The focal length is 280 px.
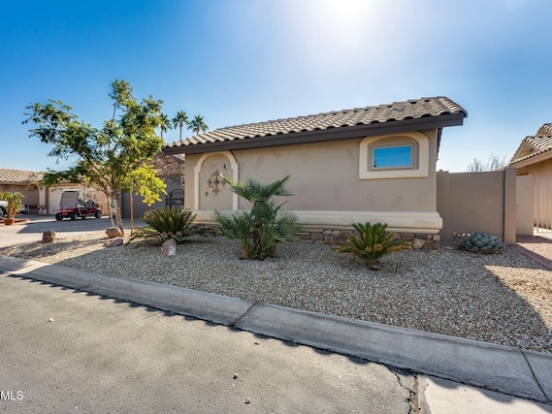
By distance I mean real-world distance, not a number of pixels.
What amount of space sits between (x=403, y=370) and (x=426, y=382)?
21 cm

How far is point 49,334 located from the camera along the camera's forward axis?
10.8 ft

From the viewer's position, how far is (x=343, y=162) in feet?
25.2

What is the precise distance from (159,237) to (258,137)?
155 inches

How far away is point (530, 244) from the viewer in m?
8.28

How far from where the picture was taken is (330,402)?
228 cm

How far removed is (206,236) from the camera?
842cm

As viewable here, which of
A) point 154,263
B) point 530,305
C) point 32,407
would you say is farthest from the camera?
point 154,263

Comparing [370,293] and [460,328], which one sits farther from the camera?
[370,293]

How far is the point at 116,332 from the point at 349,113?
8.59 metres

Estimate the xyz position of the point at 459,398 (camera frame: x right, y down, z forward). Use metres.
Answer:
(1.51, 1.58, 2.39)

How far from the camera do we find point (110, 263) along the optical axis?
634 centimetres

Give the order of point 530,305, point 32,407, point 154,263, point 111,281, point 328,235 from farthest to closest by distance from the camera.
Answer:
point 328,235
point 154,263
point 111,281
point 530,305
point 32,407

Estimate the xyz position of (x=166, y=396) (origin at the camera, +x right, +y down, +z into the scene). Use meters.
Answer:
(-0.91, 1.57, 2.31)

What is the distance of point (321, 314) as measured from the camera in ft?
12.2

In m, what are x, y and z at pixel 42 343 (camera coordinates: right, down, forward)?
(-2.63, 1.54, 3.06)

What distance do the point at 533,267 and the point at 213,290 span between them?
20.5ft

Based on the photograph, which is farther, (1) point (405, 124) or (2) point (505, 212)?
(2) point (505, 212)

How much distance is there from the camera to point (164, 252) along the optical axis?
681 centimetres

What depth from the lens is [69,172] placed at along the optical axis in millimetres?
9007

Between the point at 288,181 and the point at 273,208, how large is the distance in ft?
7.42

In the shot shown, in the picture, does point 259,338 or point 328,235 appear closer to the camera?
point 259,338

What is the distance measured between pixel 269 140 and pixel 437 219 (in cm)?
474
